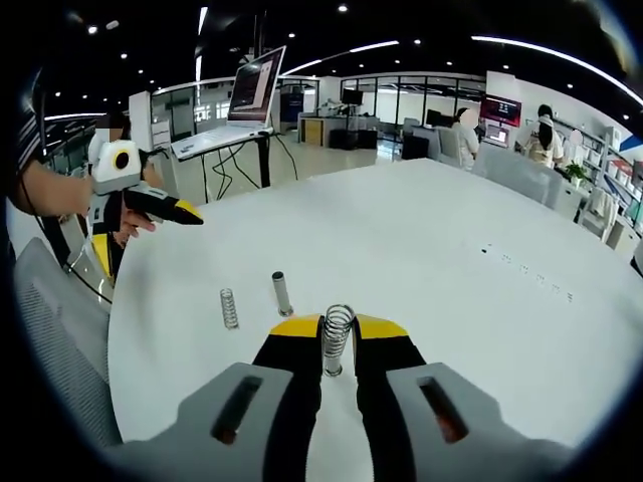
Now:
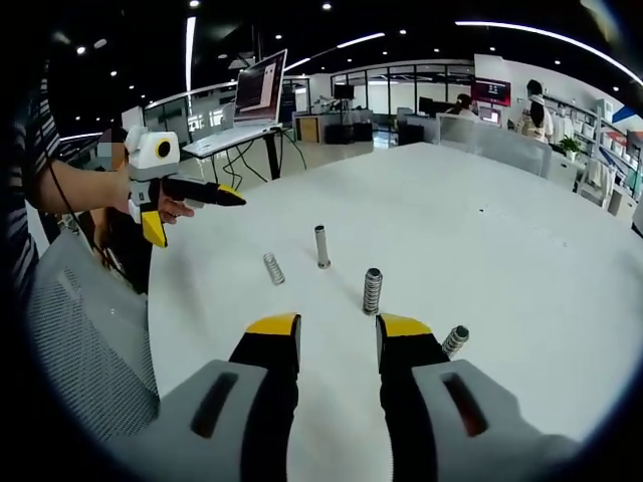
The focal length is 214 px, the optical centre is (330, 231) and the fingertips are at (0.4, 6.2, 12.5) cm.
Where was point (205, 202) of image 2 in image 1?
[163, 218]
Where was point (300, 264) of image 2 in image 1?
[260, 307]
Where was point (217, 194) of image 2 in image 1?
[174, 211]
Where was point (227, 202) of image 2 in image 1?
[185, 220]
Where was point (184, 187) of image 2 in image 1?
[144, 200]
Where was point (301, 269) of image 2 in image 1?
[260, 314]
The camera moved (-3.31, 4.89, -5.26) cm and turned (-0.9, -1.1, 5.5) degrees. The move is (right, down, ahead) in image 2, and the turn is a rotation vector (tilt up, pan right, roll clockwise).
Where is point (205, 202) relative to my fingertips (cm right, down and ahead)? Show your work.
In image 1: (163, 218)
Lens distortion: too large to triangulate
Depth ≈ 26.5 cm
Right of the camera ≈ -17.9 cm
Down from the camera ≈ -4.1 cm
From the fingertips = (right, down, depth) - fingertips = (-17.9, -4.1, 26.5) - (0.4, 6.2, 12.5) = (-18.3, -10.3, 14.0) cm
Would the fingertips close on that exact spot? no
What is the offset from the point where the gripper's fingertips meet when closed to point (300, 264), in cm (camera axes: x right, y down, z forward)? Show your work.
In image 1: (260, 307)
Lens distortion: too large to triangulate
Depth ≈ 29.5 cm
Right of the camera ≈ -4.2 cm
Down from the camera ≈ 4.7 cm
From the fingertips = (right, down, depth) - fingertips = (-4.2, 4.7, 29.5) - (0.4, 6.2, 12.5) = (-4.6, -1.5, 17.0) cm
Would the fingertips close on that exact spot? no
